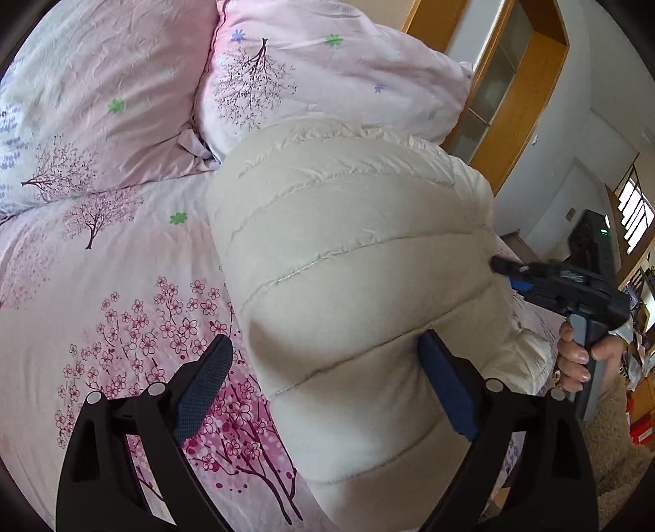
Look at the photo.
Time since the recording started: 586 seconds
Which sits in front relative to the camera, the pillows at <327, 73> or the floral bedsheet at <122, 286>?
Answer: In the depth comparison of the pillows at <327, 73> and the floral bedsheet at <122, 286>, the closer one is the floral bedsheet.
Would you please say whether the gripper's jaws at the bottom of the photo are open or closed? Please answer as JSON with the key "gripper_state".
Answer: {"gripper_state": "open"}
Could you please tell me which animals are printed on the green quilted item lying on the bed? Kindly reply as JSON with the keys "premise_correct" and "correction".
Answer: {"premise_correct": false, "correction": "The quilted item on the bed is plain cream, not green, and no animals are printed on it."}
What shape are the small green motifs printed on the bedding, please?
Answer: Like small clover leaves
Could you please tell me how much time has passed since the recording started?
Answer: 586 seconds have passed since the recording started.
How far from the camera would you say the point at <211, 330> is? No need to be exact.
Answer: In camera coordinates, the point at <211, 330> has a depth of 0.18 m.
The point at <506, 162> and the point at <327, 82>: which of them is farther from the lens?
Answer: Of the point at <506, 162> and the point at <327, 82>, the one with the larger depth is the point at <506, 162>.
